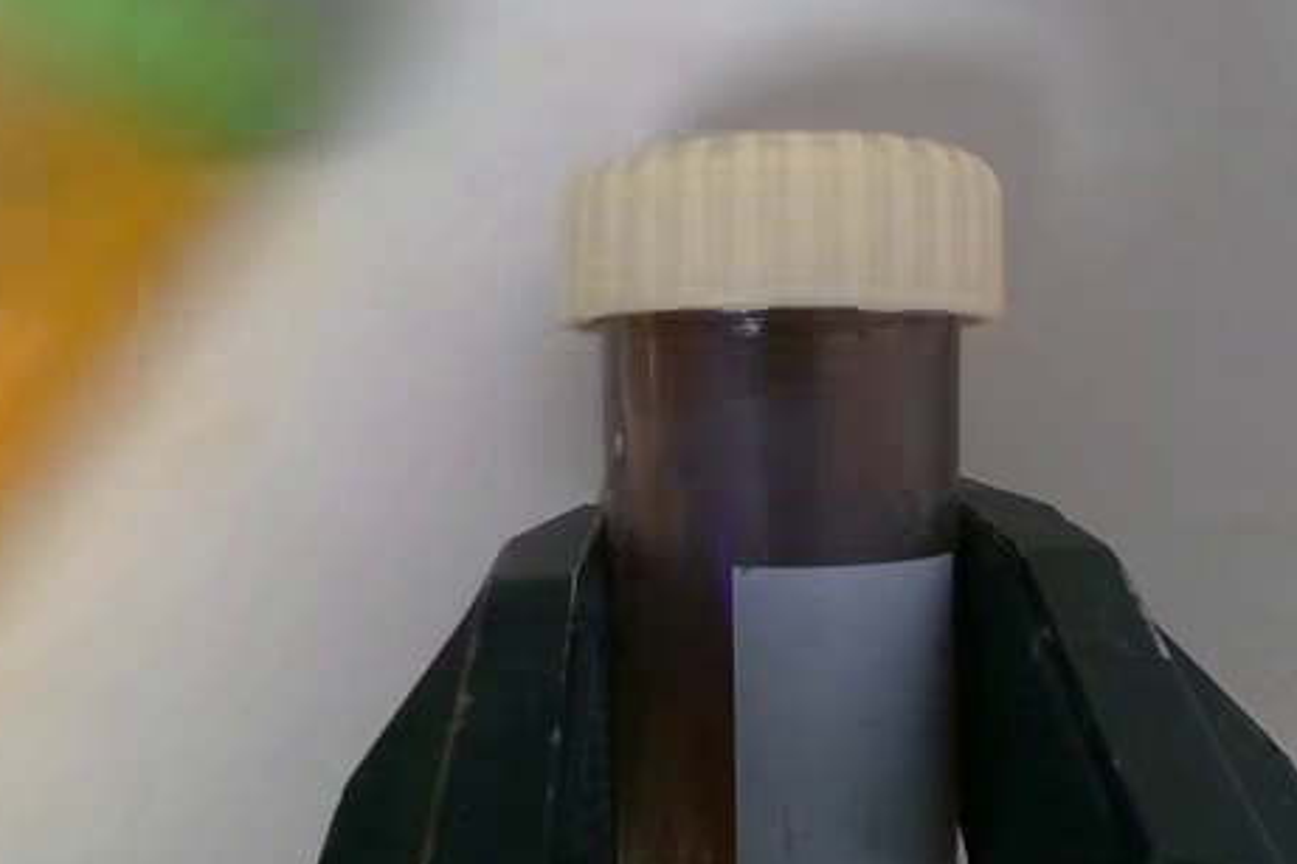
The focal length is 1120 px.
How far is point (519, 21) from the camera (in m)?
0.11
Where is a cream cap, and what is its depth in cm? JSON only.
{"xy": [713, 220], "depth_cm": 7.5}
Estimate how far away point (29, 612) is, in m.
0.11
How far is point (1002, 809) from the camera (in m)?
0.07
